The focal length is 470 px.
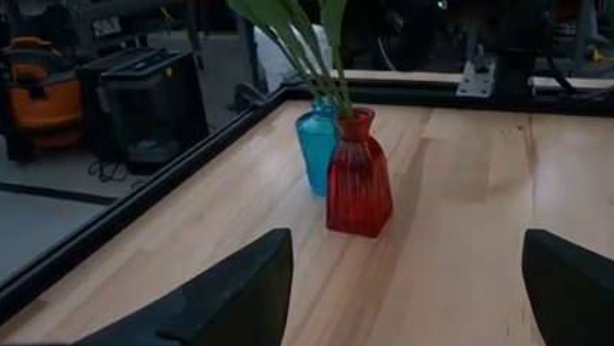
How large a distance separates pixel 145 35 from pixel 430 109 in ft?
10.810

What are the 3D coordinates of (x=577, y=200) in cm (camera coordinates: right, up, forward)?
(27.3, -2.8, 44.1)

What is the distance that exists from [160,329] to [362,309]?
0.306m

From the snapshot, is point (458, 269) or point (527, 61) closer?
point (458, 269)

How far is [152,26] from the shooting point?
3604mm

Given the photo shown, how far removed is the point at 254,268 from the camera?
84 millimetres

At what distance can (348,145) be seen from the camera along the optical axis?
0.403 metres

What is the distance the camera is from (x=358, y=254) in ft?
1.351

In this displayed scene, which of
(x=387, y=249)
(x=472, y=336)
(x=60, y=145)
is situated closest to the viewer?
(x=472, y=336)

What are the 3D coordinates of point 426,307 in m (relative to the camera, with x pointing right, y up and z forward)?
(0.090, -0.101, 0.344)

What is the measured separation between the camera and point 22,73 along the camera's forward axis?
2660mm

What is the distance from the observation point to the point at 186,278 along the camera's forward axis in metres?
0.413

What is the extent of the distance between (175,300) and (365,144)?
0.339 metres

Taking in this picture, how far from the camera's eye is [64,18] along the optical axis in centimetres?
339.6

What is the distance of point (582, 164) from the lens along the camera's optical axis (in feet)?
1.643

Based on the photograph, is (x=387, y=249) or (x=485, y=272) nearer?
(x=485, y=272)

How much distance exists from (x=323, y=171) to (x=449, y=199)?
0.134 metres

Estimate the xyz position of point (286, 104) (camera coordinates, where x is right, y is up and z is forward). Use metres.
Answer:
(-0.031, 0.110, 0.770)

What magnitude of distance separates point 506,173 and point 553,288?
45.6 cm

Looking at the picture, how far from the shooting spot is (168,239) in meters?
0.468

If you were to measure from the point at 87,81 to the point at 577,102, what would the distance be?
243.4 cm

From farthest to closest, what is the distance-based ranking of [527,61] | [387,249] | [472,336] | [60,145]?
[60,145], [527,61], [387,249], [472,336]

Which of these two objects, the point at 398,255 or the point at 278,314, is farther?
the point at 398,255
